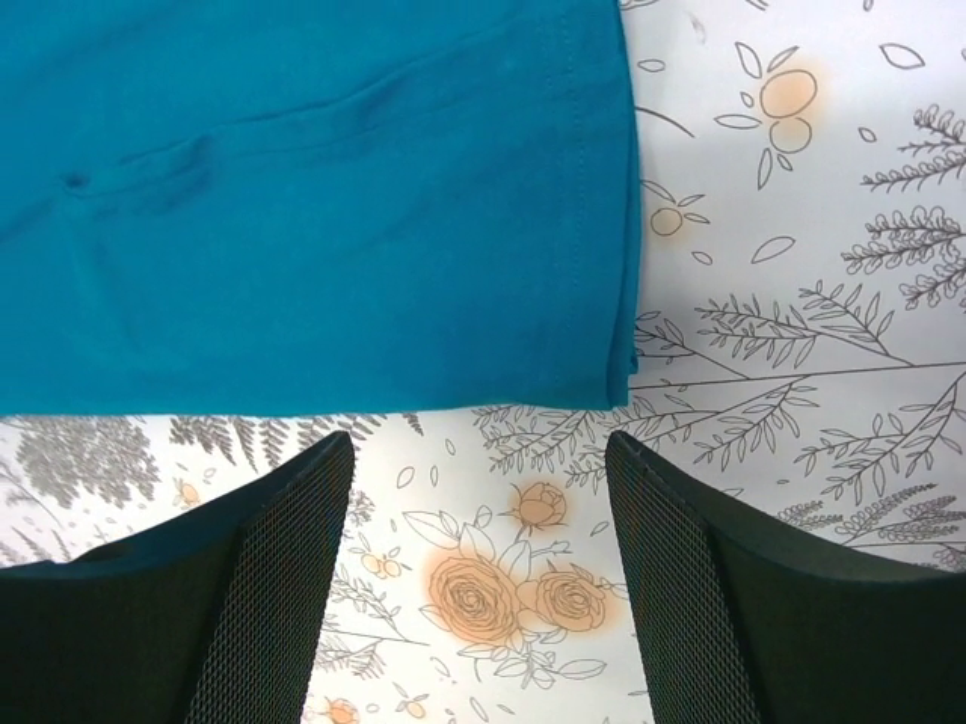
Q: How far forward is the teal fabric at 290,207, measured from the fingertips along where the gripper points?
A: about 101 mm
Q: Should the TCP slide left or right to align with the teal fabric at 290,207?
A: left
